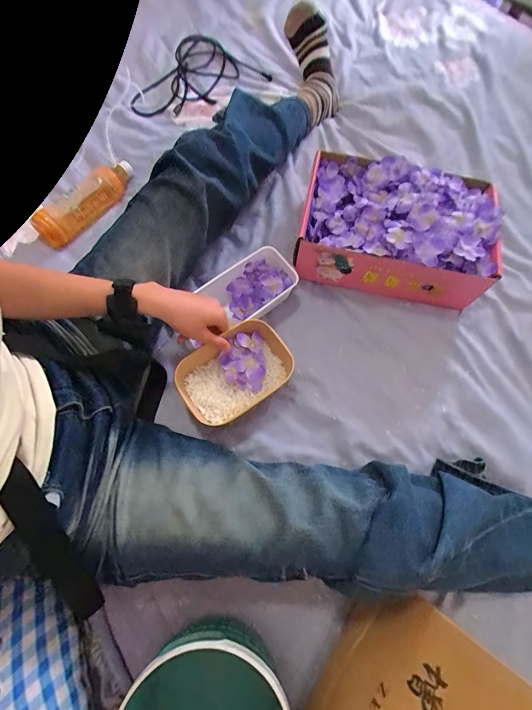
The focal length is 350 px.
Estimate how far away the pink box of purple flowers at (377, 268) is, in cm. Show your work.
Opposite edges: (302, 215), (501, 259)
Real size ≈ 35.8 cm
Size in pixels = √((501 − 302)² + (259 − 215)²) = 204 px
Depth = focal length × real size ÷ size in pixels = 350 × 35.8 ÷ 204 = 61.4 cm
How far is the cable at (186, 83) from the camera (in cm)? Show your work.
Opposite edges: (131, 110), (248, 63)
Real size ≈ 28.7 cm
Size in pixels = √((248 − 131)² + (110 − 63)²) = 126 px
Depth = focal length × real size ÷ size in pixels = 350 × 28.7 ÷ 126 = 79.7 cm
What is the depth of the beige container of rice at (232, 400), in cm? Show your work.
Opposite edges: (185, 405), (283, 342)
Real size ≈ 18.3 cm
Size in pixels = √((283 − 185)² + (405 − 342)²) = 117 px
Depth = focal length × real size ÷ size in pixels = 350 × 18.3 ÷ 117 = 54.7 cm
